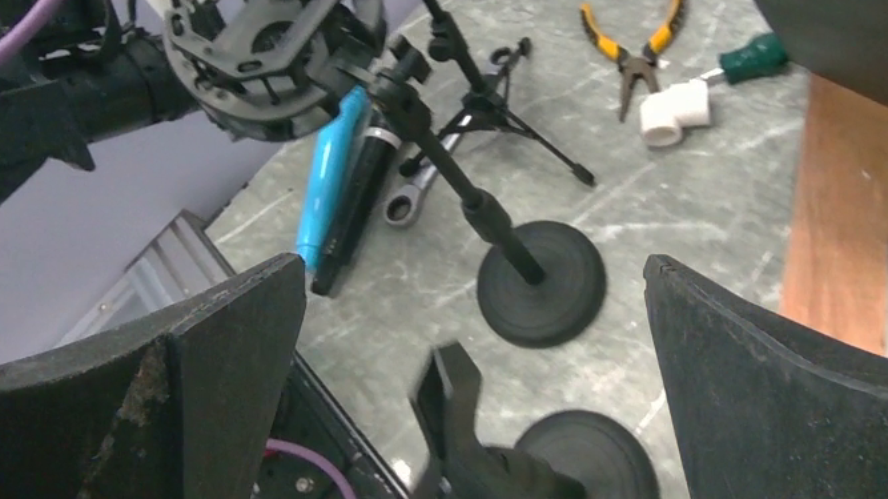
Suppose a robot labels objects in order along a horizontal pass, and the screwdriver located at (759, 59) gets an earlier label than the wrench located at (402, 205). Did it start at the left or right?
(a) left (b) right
b
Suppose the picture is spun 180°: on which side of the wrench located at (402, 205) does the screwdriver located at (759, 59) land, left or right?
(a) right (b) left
b
